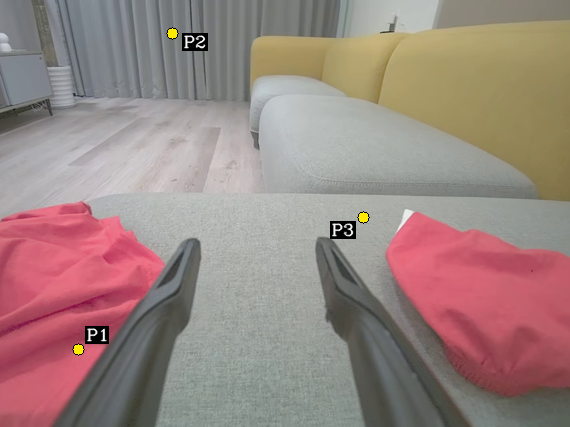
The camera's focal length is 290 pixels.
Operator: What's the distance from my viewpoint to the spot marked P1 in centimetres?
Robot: 15.1 centimeters
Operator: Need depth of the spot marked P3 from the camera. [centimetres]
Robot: 36.0 centimeters
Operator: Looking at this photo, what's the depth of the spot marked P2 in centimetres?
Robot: 308.6 centimeters
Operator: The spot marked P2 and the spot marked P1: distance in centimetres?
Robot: 374.5 centimeters
